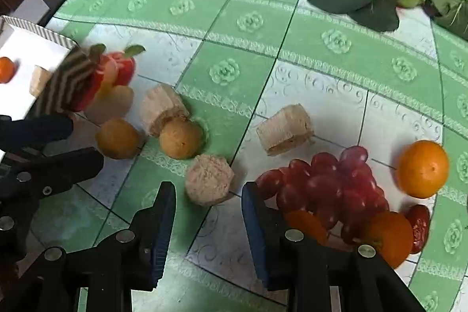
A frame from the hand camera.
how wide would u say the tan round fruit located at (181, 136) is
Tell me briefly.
About 23 millimetres.

